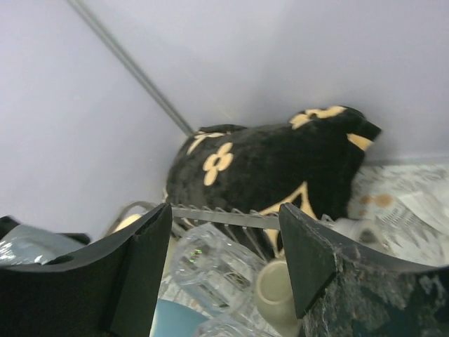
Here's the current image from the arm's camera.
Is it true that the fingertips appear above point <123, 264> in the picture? yes
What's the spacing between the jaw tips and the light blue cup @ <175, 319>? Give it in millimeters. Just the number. 139
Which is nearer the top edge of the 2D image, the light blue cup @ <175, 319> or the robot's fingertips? the robot's fingertips
